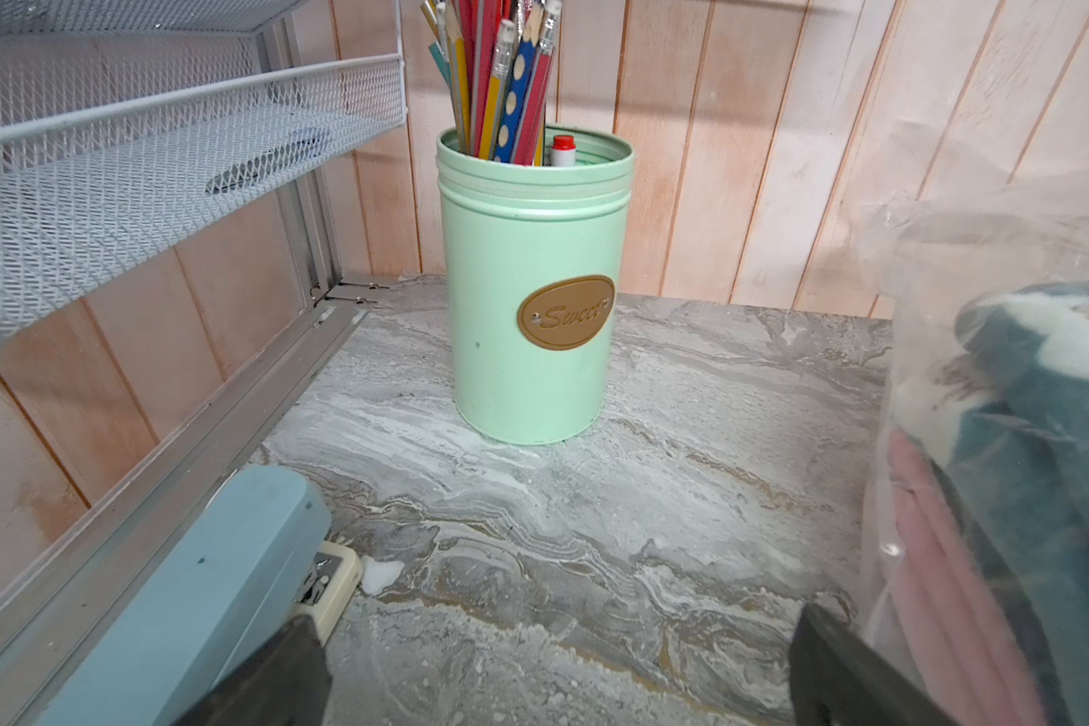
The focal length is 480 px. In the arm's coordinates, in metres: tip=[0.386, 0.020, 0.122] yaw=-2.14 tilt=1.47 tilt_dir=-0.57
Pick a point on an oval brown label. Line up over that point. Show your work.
Oval brown label: pixel (565, 313)
Going straight down, the gripper lands: below the image
Error right in the image ≈ 0.004 m
Error up in the image ≈ 0.171 m
Image right, in the arm's axes = (cos(yaw), sin(yaw)) = (cos(-2.14), sin(-2.14)) = (-0.539, -0.842)
Image up, in the arm's axes = (-sin(yaw), cos(yaw)) = (0.842, -0.539)
Move = error right · image right + error up · image up = 0.004 · (-0.539, -0.842) + 0.171 · (0.842, -0.539) = (0.142, -0.096) m
Target = tip + move = (0.386, 0.020) + (0.142, -0.096) = (0.528, -0.076) m
Distance to move = √(0.142² + (-0.096)²) = 0.171 m
Lined up to begin with (within 0.02 m)? 0.171 ≥ 0.02, so no
